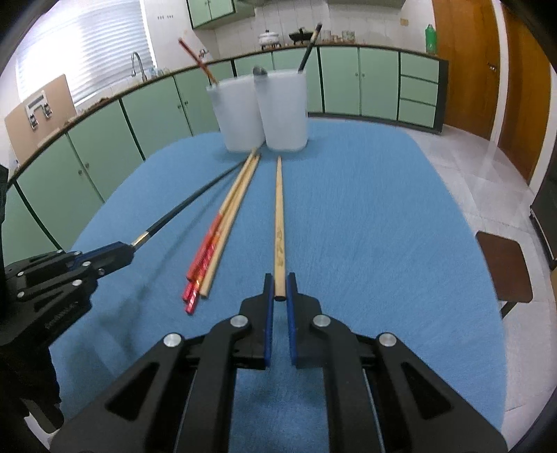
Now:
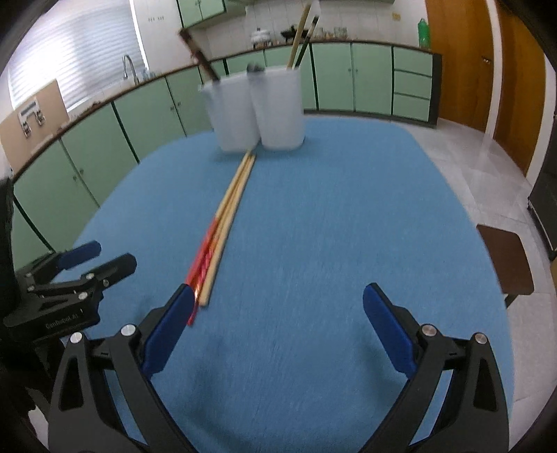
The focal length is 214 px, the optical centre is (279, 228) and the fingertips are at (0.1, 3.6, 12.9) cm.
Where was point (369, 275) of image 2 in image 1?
[364, 272]
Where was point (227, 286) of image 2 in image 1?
[228, 278]
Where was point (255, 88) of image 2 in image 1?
[260, 90]
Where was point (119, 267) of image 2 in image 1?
[116, 257]
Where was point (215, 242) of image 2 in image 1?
[217, 237]
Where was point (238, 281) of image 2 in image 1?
[237, 274]
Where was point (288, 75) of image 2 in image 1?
[293, 78]
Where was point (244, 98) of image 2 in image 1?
[250, 100]
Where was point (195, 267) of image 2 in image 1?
[197, 260]
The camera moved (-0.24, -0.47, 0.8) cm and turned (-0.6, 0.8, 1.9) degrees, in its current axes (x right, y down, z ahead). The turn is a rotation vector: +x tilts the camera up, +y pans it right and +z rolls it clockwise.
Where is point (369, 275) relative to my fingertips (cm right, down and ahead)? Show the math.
Match in image 1: (364, 272)
Lens distortion: small
With the camera's turn undone = (364, 272) rotated by (0.6, -0.8, -1.9) degrees = (362, 267)
Disparity in y = 267 − 275 = -8 px, too small to triangulate
Depth by eye ≈ 15.2 cm
Right of the camera ≈ 7.0 cm
Down from the camera ≈ 3.7 cm
Offset = (right, down, depth) − fingertips = (7.0, 3.7, 15.2) − (0.1, 3.6, 12.9) = (6.9, 0.1, 2.3) cm
Between the fingers? no
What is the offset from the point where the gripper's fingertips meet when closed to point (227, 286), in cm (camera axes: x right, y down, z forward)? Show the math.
Match in image 1: (228, 278)
Lens distortion: small
With the camera's turn undone = (228, 278) rotated by (0.6, -0.8, -1.9) degrees = (227, 278)
Disparity in y = 278 − 286 = -8 px, too small to triangulate
Depth by eye ≈ 16.6 cm
Right of the camera ≈ -4.2 cm
Down from the camera ≈ 4.7 cm
Offset = (right, down, depth) − fingertips = (-4.2, 4.7, 16.6) − (0.1, 3.6, 12.9) = (-4.3, 1.1, 3.7) cm
Between the fingers? no
